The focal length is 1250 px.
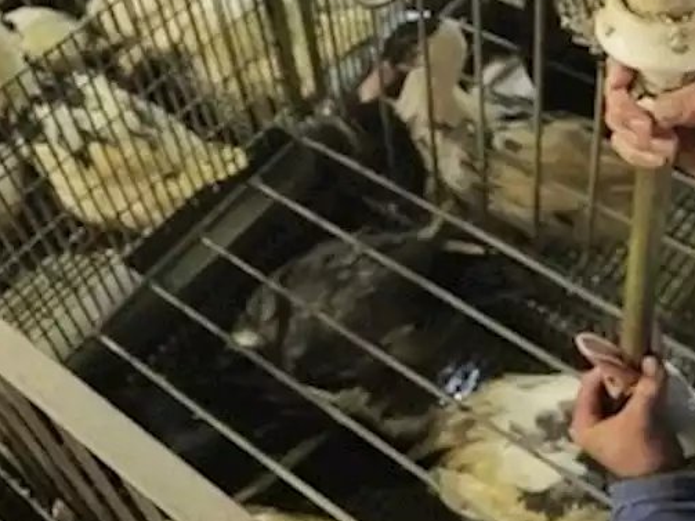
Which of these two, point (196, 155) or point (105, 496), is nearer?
point (105, 496)

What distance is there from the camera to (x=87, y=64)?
1653mm

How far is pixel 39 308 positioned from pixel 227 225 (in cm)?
29

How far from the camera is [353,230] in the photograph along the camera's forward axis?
1792mm

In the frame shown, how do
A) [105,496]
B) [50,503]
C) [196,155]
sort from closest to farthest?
[105,496], [50,503], [196,155]

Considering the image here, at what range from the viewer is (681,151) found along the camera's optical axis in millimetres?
1089

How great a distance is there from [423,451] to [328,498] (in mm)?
131

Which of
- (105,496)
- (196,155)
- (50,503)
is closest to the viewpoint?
(105,496)

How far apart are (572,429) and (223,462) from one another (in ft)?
1.81

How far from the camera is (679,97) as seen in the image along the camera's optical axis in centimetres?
92

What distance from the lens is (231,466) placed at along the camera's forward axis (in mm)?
1569

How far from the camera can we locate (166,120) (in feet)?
5.59

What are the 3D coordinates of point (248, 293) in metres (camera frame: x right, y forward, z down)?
(-0.14, 1.74, 0.05)

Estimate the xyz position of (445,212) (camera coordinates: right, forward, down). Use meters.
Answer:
(0.13, 1.72, -0.07)

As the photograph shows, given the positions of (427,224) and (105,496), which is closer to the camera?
(105,496)

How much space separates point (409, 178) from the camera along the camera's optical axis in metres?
1.83

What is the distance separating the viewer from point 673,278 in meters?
1.68

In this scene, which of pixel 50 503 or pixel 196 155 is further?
pixel 196 155

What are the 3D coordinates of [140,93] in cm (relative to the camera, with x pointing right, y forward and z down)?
(-28, 169, -23)

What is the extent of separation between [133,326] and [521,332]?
1.69 ft

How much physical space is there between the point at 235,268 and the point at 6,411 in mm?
666

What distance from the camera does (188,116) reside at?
5.73ft

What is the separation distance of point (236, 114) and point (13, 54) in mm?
348
